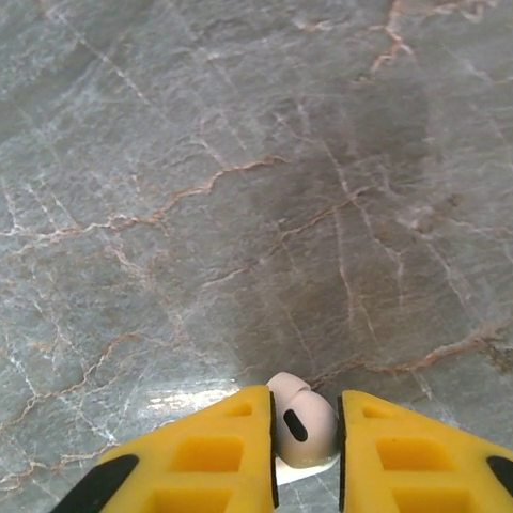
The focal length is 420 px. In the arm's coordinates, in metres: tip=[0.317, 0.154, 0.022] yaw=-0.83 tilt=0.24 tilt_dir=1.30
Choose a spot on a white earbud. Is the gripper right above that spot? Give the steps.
White earbud: pixel (305, 417)
Going straight down, the gripper lands at: (312, 410)
Offset right in the picture ≈ -0.001 m
Offset up in the picture ≈ 0.002 m
Picture right, in the arm's axes = (cos(yaw), sin(yaw)) = (cos(-0.83), sin(-0.83)) = (0.675, -0.738)
Picture up, in the arm's axes = (-sin(yaw), cos(yaw)) = (0.738, 0.675)
Move = offset right × picture right + offset up × picture up = -0.001 × (0.675, -0.738) + 0.002 × (0.738, 0.675) = (0.001, 0.002) m
New position = tip + move = (0.317, 0.154) + (0.001, 0.002) = (0.318, 0.156) m
Distance to move = √(0.001² + 0.002²) = 0.002 m
Lined up (within 0.02 m)? 0.002 < 0.02, so yes
